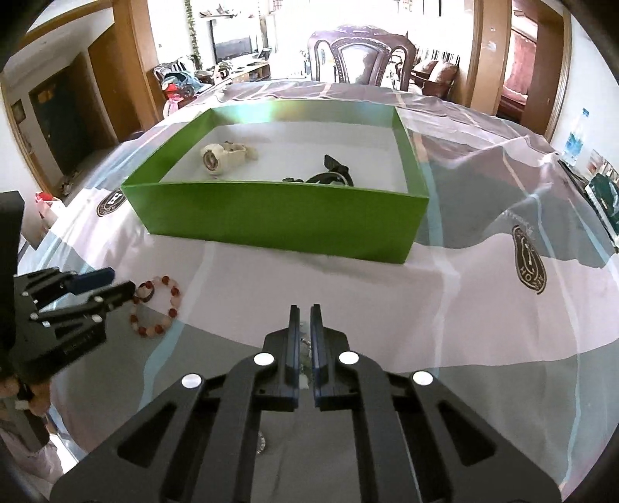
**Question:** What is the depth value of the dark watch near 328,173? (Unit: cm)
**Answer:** ~24.4 centimeters.

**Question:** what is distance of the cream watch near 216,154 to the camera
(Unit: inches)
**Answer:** ~10.7 inches.

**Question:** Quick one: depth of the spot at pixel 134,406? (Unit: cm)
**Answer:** ~12.4 centimeters.

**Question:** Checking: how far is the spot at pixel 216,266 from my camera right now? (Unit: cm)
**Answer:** ~20.6 centimeters.

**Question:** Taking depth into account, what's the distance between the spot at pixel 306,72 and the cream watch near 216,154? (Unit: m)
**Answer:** ~4.797 meters.

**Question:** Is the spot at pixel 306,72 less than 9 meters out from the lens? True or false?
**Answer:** True.

